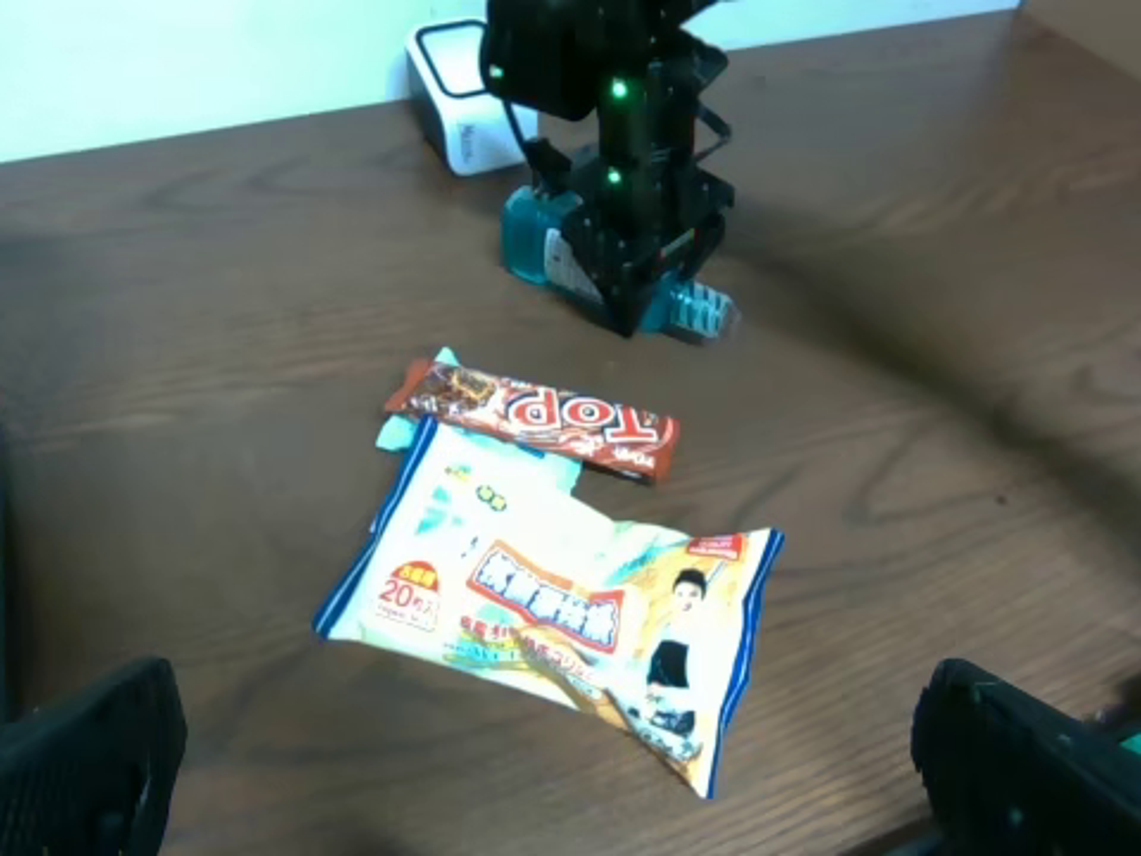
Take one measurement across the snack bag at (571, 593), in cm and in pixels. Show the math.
Actual span: about 21.1 cm
Edges: (381, 513), (747, 667)
Apparent span = sqrt((747 - 381)^2 + (667 - 513)^2) = 397 px
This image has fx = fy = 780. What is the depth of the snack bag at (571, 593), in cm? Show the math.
Depth = focal length * actual span / apparent span = 780 * 21.1 / 397 = 41.5 cm
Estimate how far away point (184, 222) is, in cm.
62.6
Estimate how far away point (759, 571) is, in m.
0.411
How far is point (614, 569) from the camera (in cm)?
41.5
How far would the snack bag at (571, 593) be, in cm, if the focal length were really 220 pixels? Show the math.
Depth = focal length * actual span / apparent span = 220 * 21.1 / 397 = 11.7 cm
